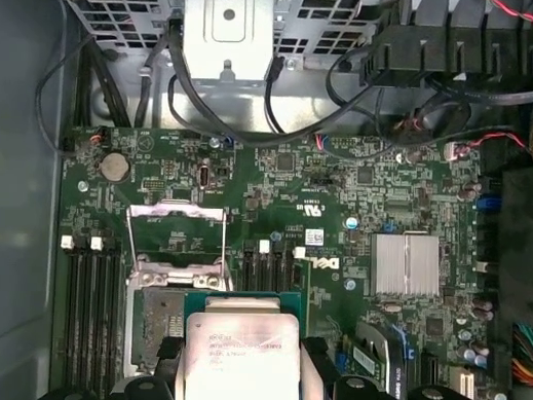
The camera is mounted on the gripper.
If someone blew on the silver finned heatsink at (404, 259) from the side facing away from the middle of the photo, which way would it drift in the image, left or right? left
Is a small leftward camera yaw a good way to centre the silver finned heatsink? no
